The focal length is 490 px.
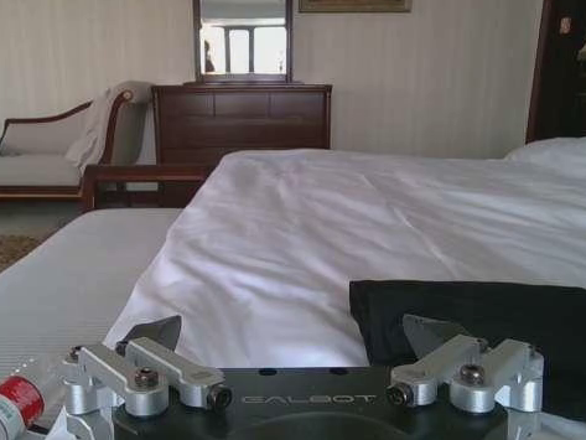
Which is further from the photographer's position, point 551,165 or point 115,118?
point 115,118

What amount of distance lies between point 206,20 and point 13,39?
1.40 metres

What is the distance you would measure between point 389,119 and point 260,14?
1.21 metres

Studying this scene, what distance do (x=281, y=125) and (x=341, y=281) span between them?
2674 mm

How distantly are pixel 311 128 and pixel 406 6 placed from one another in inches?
46.39

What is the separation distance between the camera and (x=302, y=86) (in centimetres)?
315.5

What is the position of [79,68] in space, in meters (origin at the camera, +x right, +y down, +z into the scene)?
(-1.551, -1.101, 3.457)

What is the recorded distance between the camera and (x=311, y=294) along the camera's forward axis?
0.56 metres

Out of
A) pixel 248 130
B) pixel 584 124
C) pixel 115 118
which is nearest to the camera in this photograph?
pixel 115 118

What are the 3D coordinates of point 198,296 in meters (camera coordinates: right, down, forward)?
(-0.104, 0.085, 0.538)

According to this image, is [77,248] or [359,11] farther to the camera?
[359,11]

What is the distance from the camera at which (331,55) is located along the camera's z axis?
3.56m

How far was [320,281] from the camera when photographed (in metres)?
0.61

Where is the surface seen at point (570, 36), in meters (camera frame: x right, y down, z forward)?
(1.946, -1.290, 3.501)

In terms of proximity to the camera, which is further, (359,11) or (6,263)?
(359,11)

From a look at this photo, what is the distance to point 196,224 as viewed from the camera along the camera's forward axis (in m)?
0.91

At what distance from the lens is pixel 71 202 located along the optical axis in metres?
3.55

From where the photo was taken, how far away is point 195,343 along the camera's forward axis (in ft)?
1.46

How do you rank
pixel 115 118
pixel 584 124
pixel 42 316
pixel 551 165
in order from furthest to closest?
pixel 584 124 > pixel 115 118 > pixel 551 165 > pixel 42 316

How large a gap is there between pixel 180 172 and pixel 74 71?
2.28 meters

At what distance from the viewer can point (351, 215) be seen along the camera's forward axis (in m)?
0.94

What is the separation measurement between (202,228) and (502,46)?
3.48m

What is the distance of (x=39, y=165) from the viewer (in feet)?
9.74
